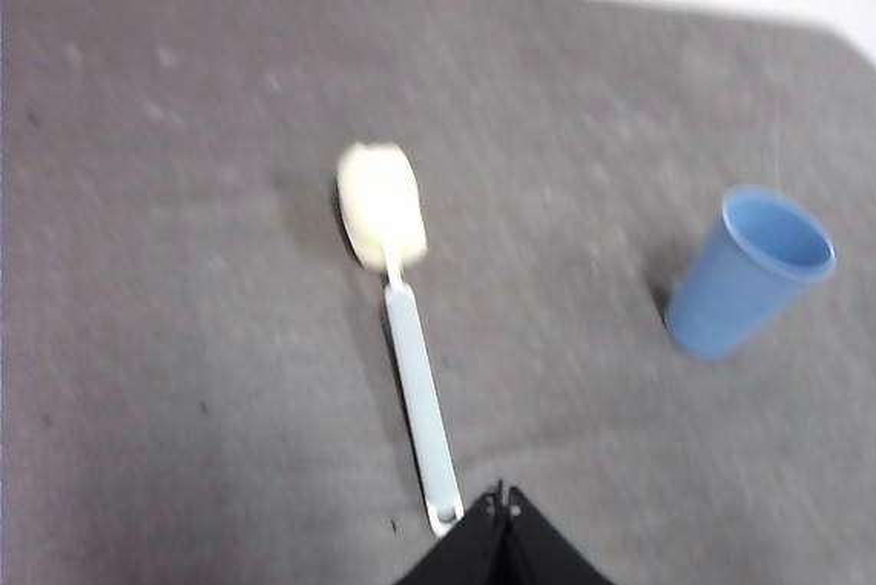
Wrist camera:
In pixel coordinates, is x of the cup minus x of the handle positive or negative?

positive

Which direction of camera yaw, right or left, would bring the cup closer to the middle of the image?

right

